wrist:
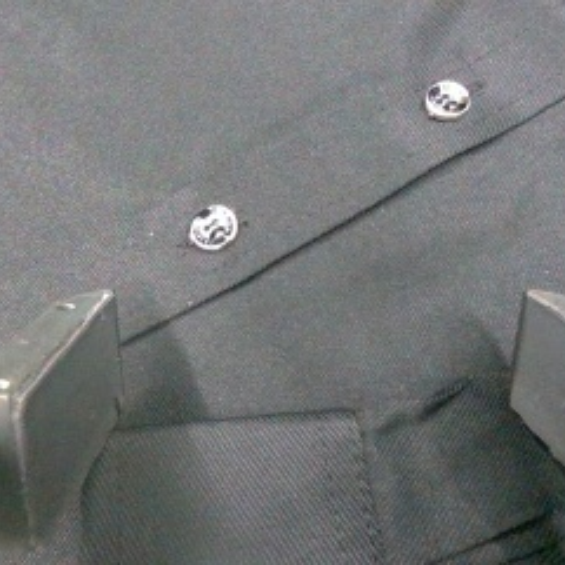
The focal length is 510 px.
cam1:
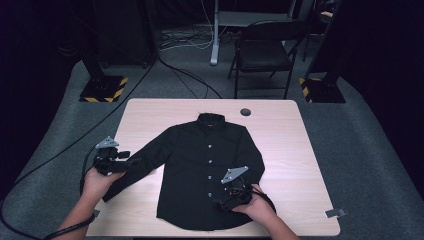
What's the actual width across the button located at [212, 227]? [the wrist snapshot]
Looks like 0.5 inches.
